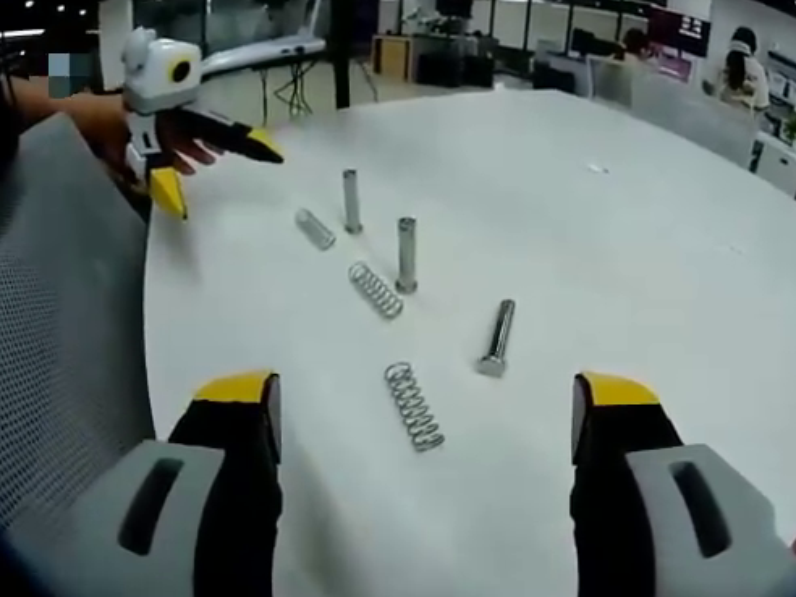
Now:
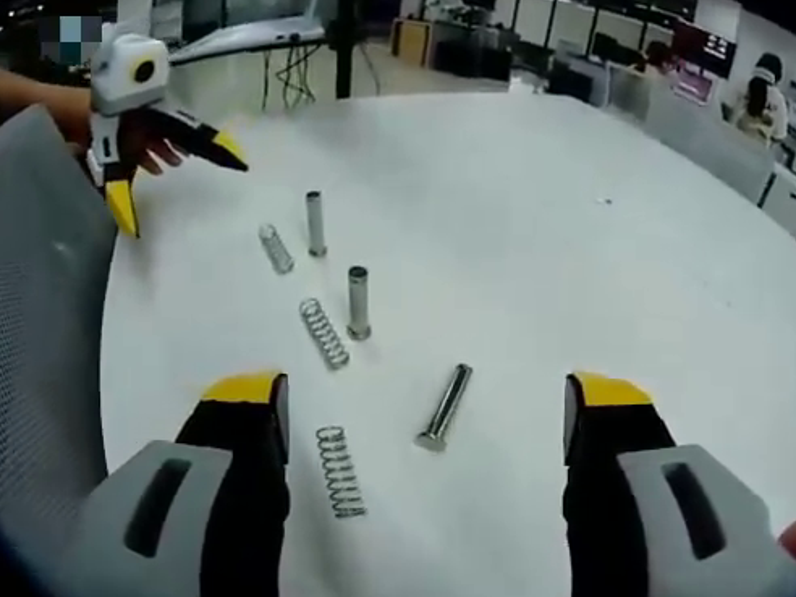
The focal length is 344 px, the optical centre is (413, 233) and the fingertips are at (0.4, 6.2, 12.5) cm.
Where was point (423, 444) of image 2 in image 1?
[484, 370]
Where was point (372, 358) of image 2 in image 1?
[423, 306]
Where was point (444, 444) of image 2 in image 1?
[503, 366]
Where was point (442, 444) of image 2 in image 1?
[502, 366]
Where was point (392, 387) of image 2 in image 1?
[446, 326]
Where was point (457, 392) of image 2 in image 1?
[507, 322]
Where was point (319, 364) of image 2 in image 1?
[373, 317]
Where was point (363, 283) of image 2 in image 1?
[411, 234]
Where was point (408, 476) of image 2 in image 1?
[474, 403]
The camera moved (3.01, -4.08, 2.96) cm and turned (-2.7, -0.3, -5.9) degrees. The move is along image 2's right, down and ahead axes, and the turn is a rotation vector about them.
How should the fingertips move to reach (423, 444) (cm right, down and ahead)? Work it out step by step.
Match in image 1: (484, 370)
Lens distortion: too large to triangulate
Depth ≈ 16.7 cm
Right of the camera ≈ 0.5 cm
Down from the camera ≈ 11.8 cm
Offset = (right, down, depth) - fingertips = (0.5, 11.8, 16.7) - (0.4, 6.2, 12.5) = (0.1, 5.6, 4.2) cm
Is that point where the fingertips would close? no
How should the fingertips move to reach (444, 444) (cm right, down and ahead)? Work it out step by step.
Match in image 1: (503, 366)
Lens distortion: too large to triangulate
Depth ≈ 16.2 cm
Right of the camera ≈ 1.7 cm
Down from the camera ≈ 11.5 cm
Offset = (right, down, depth) - fingertips = (1.7, 11.5, 16.2) - (0.4, 6.2, 12.5) = (1.3, 5.3, 3.7) cm
Is that point where the fingertips would close? no
